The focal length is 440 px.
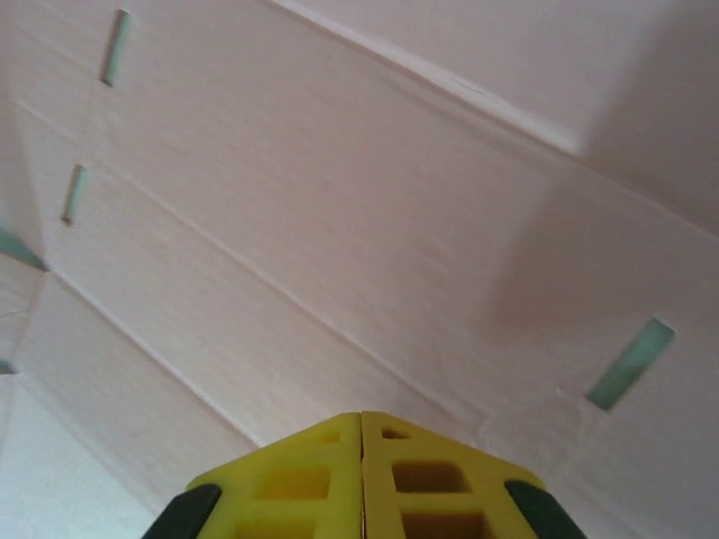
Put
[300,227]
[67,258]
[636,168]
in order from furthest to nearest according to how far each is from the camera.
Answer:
[67,258]
[300,227]
[636,168]

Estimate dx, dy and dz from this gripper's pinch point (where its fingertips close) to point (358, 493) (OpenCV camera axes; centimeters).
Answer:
(-0.1, -0.4, -3.2)

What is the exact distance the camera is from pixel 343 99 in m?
0.10

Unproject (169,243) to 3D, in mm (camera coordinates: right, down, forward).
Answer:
(-53, -8, 125)

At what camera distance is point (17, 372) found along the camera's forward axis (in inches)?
6.38

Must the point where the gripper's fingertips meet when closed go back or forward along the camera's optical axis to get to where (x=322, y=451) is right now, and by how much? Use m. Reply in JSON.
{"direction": "back", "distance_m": 0.020}

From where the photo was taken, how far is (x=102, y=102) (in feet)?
0.42

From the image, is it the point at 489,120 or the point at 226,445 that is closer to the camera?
the point at 489,120

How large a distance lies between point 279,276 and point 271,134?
3.5 centimetres

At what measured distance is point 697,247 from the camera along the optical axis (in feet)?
0.26

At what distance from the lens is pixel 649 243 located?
81 millimetres

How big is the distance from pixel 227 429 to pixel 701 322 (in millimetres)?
116

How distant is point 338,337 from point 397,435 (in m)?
0.03

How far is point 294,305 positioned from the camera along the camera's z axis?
0.369ft

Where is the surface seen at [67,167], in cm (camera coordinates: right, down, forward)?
(-8.9, -3.2, 13.7)

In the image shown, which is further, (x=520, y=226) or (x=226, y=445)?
(x=226, y=445)

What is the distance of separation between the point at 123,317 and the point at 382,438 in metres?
0.10

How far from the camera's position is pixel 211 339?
124 mm

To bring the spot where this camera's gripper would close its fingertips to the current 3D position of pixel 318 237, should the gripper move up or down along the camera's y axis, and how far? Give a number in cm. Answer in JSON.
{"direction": "up", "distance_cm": 4.3}

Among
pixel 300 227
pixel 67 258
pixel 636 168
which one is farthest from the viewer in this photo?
pixel 67 258

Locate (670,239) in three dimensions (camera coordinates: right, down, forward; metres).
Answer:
(0.058, -0.006, 0.080)

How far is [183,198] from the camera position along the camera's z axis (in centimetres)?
12.1

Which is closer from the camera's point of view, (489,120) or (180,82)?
(489,120)

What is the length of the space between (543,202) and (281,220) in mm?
60

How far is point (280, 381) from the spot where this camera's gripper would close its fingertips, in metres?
0.03

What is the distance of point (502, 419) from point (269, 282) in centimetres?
6.5

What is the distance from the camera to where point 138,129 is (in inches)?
4.87
